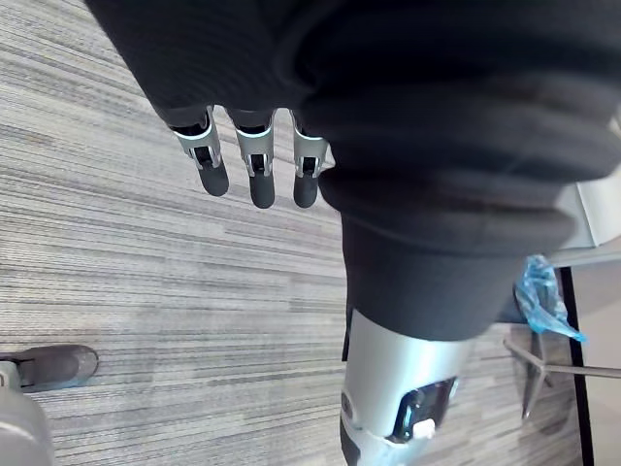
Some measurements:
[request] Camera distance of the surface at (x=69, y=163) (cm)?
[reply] 49.9 cm
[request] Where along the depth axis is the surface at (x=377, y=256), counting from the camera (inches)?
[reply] 2.4 in
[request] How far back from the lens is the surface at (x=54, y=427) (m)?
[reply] 0.446 m
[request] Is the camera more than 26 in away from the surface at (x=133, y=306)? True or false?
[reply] false
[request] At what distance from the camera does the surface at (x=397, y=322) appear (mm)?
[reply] 65 mm
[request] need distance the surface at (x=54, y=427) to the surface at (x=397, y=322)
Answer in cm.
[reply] 62.9 cm
